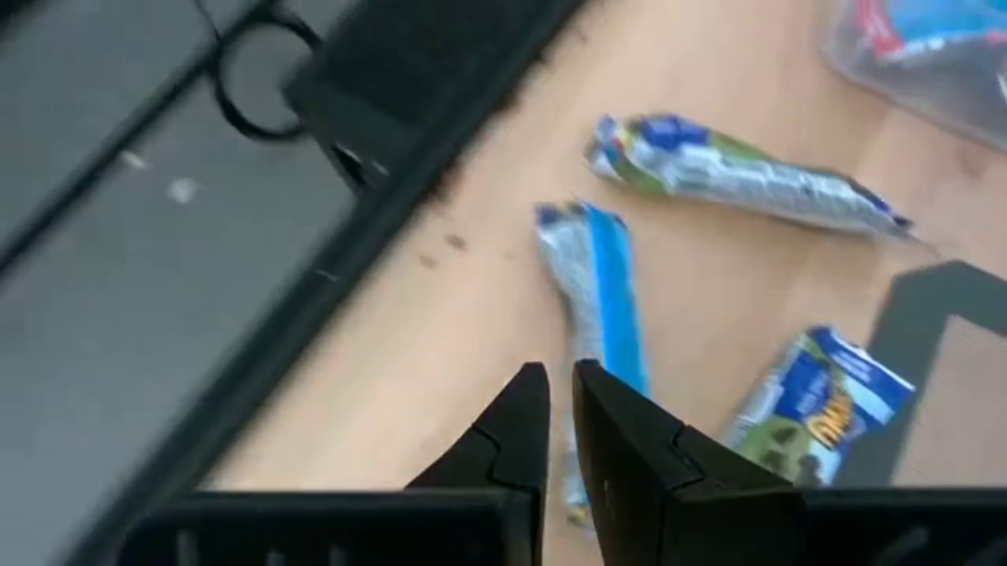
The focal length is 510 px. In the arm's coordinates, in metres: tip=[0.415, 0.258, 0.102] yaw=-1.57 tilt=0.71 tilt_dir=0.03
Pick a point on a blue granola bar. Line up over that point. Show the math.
Blue granola bar: at (601, 280)
Where the gripper would land: (540, 425)
Offset right in the picture ≈ 0.023 m
Offset up in the picture ≈ 0.049 m
Picture right, in the arm's axes = (cos(yaw), sin(yaw)) = (cos(-1.57), sin(-1.57)) = (0.001, -1.000)
Picture up, in the arm's axes = (-sin(yaw), cos(yaw)) = (1.000, 0.001)
Move = offset right · picture right + offset up · picture up = 0.023 · (0.001, -1.000) + 0.049 · (1.000, 0.001) = (0.049, -0.023) m
Target = tip + move = (0.415, 0.258) + (0.049, -0.023) = (0.464, 0.235) m
Length of the move = √(0.049² + (-0.023)²) = 0.054 m
Already lined up (within 0.02 m)? 0.054 ≥ 0.02, so no
